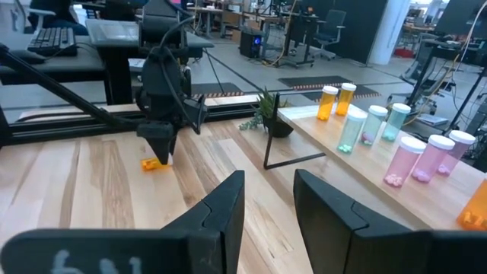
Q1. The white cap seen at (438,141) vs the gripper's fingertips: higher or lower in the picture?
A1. higher

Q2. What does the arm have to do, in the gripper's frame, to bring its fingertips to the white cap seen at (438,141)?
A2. right: 9.0 inches / down: 2.1 inches / forward: 7.3 inches

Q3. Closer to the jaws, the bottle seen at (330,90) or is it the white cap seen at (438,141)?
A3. white cap

